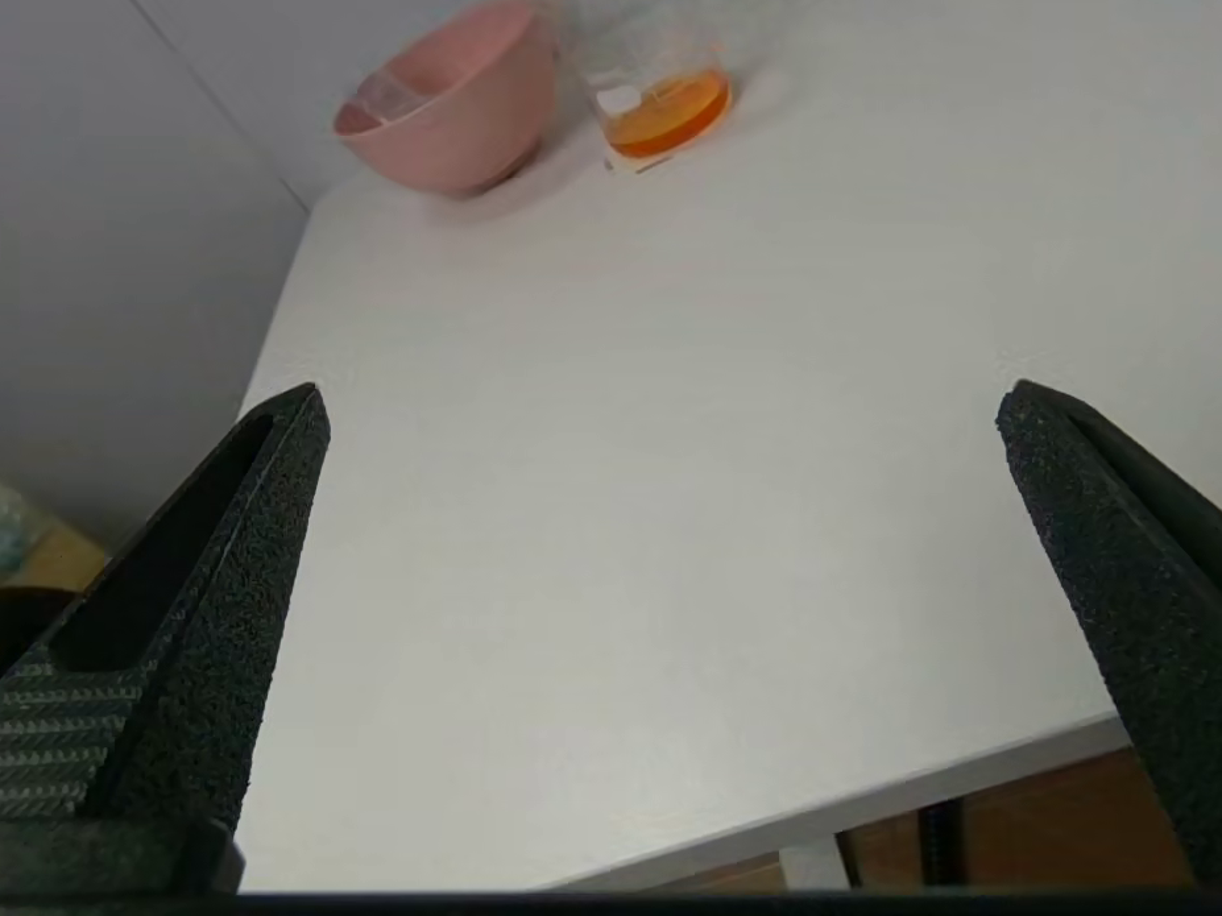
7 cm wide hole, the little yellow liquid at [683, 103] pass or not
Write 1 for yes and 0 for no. 1
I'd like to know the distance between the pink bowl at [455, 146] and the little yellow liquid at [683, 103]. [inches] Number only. 5.4
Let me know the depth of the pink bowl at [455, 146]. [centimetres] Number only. 49.6
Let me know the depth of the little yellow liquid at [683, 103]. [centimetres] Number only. 45.4
